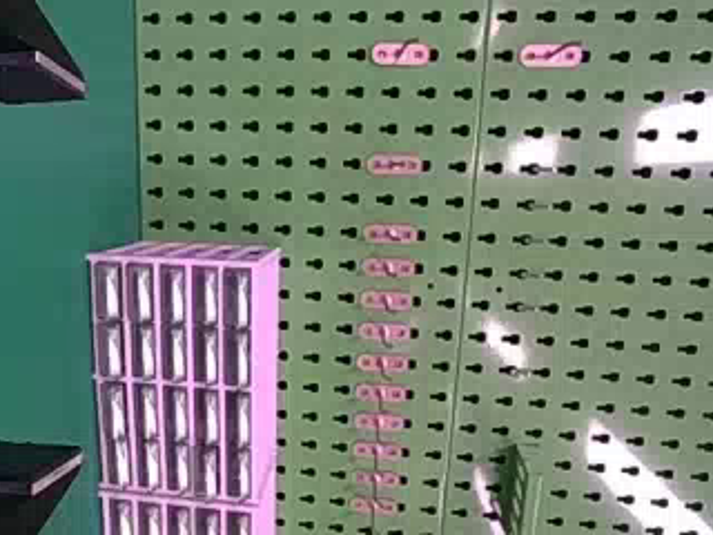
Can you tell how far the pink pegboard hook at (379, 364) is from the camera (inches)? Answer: 29.1
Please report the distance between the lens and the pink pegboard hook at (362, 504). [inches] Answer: 30.9
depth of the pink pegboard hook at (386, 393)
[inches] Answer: 29.3
